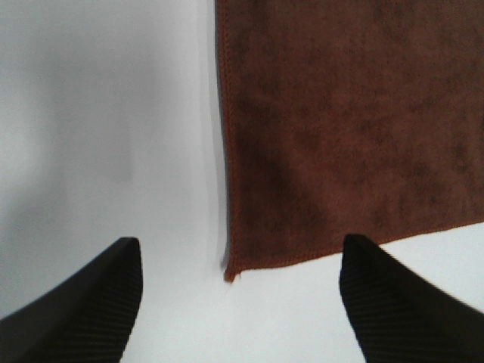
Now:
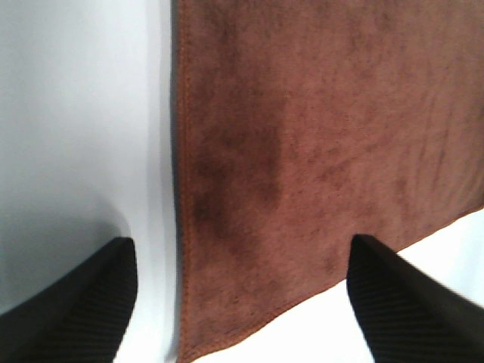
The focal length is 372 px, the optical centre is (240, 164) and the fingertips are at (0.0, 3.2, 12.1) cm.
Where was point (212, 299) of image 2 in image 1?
[257, 220]
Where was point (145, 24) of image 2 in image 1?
out of view
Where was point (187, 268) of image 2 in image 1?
[233, 187]
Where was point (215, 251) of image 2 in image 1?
[258, 177]
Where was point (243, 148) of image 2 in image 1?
[277, 94]
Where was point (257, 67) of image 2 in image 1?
[285, 28]
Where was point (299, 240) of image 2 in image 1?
[340, 185]
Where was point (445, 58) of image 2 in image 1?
out of view
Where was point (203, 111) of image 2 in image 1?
[240, 60]
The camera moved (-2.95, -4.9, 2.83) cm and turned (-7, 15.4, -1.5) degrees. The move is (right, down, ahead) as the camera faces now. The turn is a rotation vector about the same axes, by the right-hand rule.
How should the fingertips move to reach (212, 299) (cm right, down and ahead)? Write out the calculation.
Same point in image 1: (257, 220)
Lens distortion: small
Without the rotation = (257, 220) rotated by (7, -15.4, 1.5) degrees = (155, 174)
Parallax in y = 174 - 299 = -125 px
Pixels from centre = 174 - 164 = 10 px
Depth = (focal length * move down - pixels from centre * move ahead) / parallax = (372 * (-4.9) - 10 * 2.83) / (-125) = (-1822.8 - 28.3) / (-125) = -1851.1 / (-125) = 14.8 cm
Right of the camera = (x - centre x) * depth / focal length = (212 - 240) * 14.8 / 372 = -1.1 cm
Down from the camera = (y - centre y) * depth / focal length = (299 - 164) * 14.8 / 372 = 5.4 cm
From the fingertips = (right, down, depth) - fingertips = (-1.1, 5.4, 14.8) - (0.0, 3.2, 12.1) = (-1.1, 2.2, 2.7) cm
Between the fingers? no
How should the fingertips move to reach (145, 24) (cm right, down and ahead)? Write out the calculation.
Same point in image 1: out of view, so can't triangulate
Estimated depth: about 10.9 cm
Right of the camera = (x - centre x) * depth / focal length = (145 - 240) * 10.9 / 372 = -2.8 cm
Down from the camera = (y - centre y) * depth / focal length = (24 - 164) * 10.9 / 372 = -4.1 cm
From the fingertips = (right, down, depth) - fingertips = (-2.8, -4.1, 10.9) - (0.0, 3.2, 12.1) = (-2.8, -7.3, -1.2) cm
Between the fingers? no
